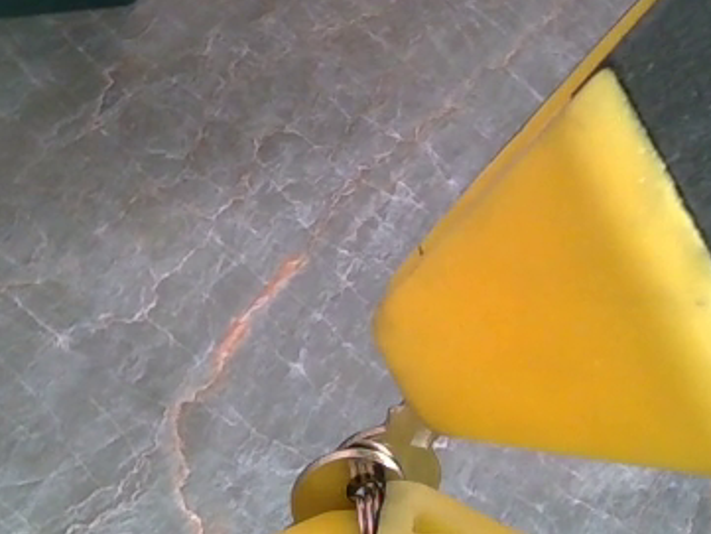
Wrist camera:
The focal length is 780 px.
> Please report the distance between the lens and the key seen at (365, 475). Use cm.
Looks like 9.3 centimetres.
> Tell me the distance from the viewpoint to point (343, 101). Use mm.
About 322 millimetres from the camera.
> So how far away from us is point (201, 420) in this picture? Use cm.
Estimated at 25.3 centimetres.
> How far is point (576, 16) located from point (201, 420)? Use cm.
It comes to 29.3 centimetres.
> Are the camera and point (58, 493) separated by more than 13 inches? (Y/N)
N
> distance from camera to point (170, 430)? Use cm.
About 24.8 centimetres from the camera.
